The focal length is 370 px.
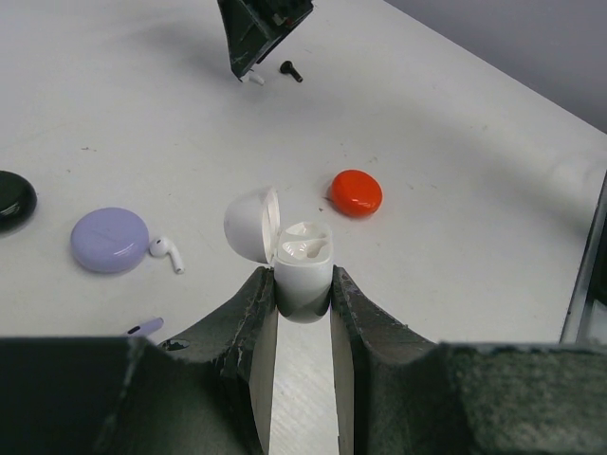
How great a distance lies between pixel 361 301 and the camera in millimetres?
104

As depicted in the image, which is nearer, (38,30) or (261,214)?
(261,214)

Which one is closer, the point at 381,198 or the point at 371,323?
the point at 371,323

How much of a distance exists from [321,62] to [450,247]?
1.000 feet

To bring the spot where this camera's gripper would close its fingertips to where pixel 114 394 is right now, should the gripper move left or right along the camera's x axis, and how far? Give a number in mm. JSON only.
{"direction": "left", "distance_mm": 16}

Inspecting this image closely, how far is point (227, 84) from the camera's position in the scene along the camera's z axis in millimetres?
415

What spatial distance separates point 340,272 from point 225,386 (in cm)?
8.4

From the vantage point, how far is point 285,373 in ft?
0.810

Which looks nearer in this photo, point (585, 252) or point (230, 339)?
point (230, 339)

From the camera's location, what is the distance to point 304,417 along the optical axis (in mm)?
234

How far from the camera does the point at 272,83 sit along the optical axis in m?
0.437

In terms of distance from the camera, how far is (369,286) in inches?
11.98

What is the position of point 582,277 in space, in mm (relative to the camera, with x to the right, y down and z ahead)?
(287, 48, 379)

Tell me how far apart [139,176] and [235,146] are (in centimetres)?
9.5

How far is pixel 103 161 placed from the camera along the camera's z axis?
31.0cm

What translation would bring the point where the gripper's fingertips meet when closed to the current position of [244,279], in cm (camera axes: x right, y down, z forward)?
(-4.5, 1.8, 13.0)

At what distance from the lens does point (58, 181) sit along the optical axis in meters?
0.288

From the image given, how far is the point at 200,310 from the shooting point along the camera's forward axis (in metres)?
0.257

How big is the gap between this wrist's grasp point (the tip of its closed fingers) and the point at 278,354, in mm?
124

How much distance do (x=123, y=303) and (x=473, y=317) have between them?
0.898 ft

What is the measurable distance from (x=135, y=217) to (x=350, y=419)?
23.6 cm

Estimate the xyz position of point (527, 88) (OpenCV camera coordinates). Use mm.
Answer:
(376, -239, 617)

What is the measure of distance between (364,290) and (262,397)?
0.698ft

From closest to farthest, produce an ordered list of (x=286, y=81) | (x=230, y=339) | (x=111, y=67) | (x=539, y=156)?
(x=230, y=339) → (x=111, y=67) → (x=286, y=81) → (x=539, y=156)

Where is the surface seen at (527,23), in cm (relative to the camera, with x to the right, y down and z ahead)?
(36.9, -34.3, 60.5)

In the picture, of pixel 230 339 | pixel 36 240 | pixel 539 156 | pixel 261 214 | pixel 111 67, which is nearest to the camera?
pixel 230 339

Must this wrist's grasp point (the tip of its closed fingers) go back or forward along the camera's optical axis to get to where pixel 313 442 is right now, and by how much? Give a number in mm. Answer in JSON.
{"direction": "forward", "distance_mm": 77}
